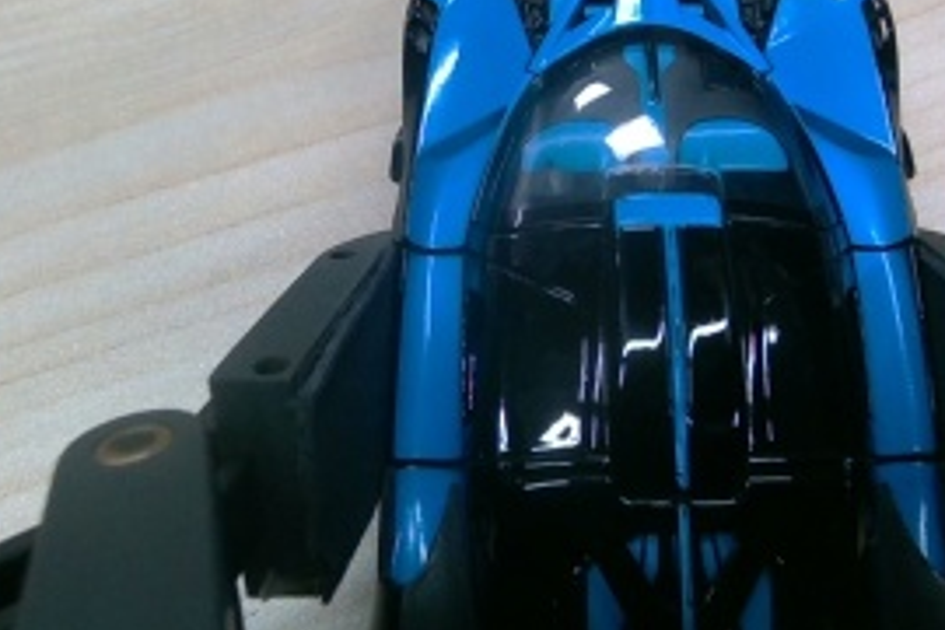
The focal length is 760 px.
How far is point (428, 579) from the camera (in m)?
0.074
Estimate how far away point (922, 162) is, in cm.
12.3
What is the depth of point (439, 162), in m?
0.087
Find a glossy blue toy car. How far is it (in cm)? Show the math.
Position in the image: (666, 484)
Edges: (407, 272), (911, 272)
Apparent size = 911 − 407 = 504 px
Physical size ≈ 5.5 cm
Depth = focal length × physical size / apparent size = 760 × 5.5 / 504 = 8.3 cm
